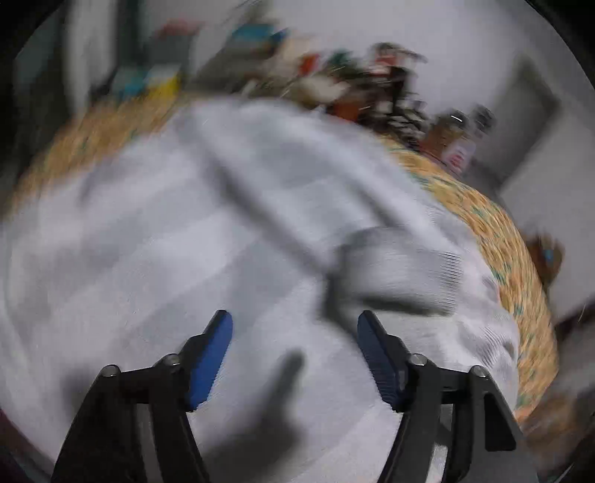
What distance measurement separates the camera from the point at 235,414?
0.430 feet

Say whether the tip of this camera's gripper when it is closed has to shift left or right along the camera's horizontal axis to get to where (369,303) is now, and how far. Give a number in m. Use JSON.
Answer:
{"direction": "right", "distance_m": 0.062}

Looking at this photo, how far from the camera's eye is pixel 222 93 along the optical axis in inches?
65.96

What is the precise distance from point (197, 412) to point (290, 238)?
16.0 cm

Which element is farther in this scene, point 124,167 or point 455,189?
point 455,189

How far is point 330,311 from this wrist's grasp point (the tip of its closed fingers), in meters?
0.06

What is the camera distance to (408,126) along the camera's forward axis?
173.7cm

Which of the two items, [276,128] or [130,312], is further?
[276,128]

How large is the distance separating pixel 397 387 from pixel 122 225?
24.2cm

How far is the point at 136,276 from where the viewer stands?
16.2 centimetres

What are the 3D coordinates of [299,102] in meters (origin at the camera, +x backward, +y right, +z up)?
(-1.755, 0.041, 1.378)

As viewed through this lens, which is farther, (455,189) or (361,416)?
(455,189)

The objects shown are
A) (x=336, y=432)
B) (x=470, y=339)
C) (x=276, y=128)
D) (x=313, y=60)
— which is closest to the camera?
(x=336, y=432)

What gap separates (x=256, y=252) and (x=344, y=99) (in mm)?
2182

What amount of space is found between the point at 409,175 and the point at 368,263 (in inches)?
10.32

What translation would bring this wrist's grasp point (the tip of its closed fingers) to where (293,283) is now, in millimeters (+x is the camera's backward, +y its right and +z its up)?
(-57, -1, 11)

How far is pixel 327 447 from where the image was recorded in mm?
126

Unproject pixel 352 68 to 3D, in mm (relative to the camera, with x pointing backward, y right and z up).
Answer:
(-1559, 535, 1730)

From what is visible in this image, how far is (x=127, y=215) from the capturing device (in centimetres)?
18.2

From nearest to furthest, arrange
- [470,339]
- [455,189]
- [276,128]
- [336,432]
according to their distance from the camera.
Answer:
[336,432] → [470,339] → [276,128] → [455,189]

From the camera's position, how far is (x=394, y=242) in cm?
20.2

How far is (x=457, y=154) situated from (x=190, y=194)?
3.00 metres

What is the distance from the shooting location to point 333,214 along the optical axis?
0.21 meters

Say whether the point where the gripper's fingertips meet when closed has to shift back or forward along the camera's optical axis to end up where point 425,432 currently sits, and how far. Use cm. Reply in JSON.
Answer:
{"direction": "back", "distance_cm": 9.0}

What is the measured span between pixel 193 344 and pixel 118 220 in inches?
6.97

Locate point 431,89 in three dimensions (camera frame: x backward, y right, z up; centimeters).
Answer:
(-173.2, 154.2, 185.7)

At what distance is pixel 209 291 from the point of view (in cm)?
17.4
